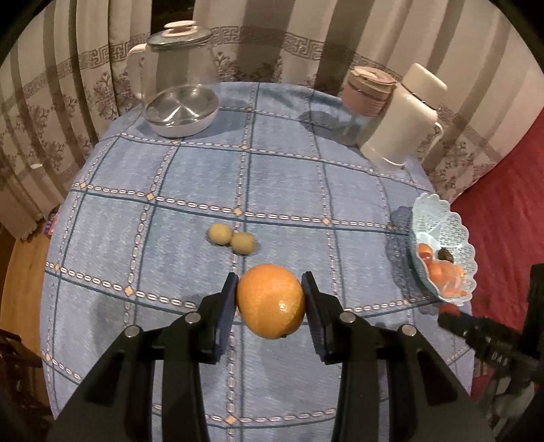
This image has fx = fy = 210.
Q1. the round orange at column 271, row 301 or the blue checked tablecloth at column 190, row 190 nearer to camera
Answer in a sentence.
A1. The round orange sits closer.

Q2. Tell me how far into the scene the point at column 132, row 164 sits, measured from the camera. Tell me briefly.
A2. Looks like 10.7 inches.

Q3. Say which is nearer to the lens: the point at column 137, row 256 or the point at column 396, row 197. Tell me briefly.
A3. the point at column 137, row 256

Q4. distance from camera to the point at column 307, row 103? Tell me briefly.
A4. About 16.9 inches from the camera.

